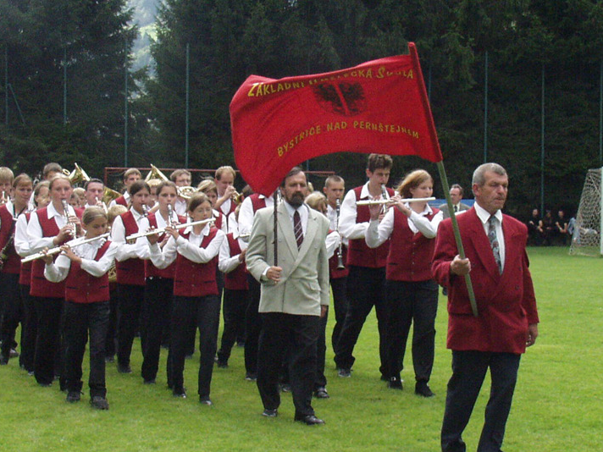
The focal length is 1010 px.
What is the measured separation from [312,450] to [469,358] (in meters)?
1.29

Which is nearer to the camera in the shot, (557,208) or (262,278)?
(262,278)

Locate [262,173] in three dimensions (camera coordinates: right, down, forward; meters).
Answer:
(-0.29, -0.39, 7.48)

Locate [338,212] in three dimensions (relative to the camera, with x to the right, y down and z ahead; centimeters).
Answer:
(35, -13, 955)

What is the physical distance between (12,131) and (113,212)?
25.8 m

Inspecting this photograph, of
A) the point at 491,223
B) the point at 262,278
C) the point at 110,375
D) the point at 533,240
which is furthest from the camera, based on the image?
the point at 533,240

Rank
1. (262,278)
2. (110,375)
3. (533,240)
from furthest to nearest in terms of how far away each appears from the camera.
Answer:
(533,240), (110,375), (262,278)

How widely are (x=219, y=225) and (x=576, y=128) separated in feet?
86.3

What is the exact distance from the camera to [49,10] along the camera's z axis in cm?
3440

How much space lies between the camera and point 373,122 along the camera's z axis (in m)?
6.93

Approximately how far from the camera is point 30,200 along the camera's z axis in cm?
1026

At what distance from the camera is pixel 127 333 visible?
10.1 m

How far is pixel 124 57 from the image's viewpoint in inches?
1411

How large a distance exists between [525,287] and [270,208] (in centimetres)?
232

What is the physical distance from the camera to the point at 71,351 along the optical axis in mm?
8420

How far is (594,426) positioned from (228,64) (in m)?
27.1

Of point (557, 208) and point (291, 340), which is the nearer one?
point (291, 340)

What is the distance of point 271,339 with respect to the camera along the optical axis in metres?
7.94

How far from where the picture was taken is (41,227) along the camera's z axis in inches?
347

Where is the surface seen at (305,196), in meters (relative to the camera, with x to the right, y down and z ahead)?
(0.03, -0.24, 8.15)

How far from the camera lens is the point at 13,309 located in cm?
1028

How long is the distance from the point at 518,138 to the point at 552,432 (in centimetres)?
2709
